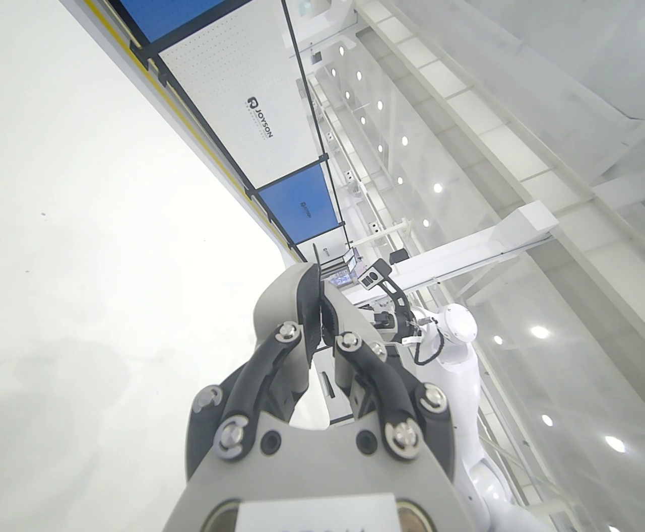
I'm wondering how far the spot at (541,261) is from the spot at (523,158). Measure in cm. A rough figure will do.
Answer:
118cm
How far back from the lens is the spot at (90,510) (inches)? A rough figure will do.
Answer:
5in
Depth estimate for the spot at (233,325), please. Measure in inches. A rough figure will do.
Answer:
14in
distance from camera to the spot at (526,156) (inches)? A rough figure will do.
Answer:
96in
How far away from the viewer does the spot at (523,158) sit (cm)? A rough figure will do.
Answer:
245cm
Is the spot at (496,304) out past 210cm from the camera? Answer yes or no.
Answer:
yes
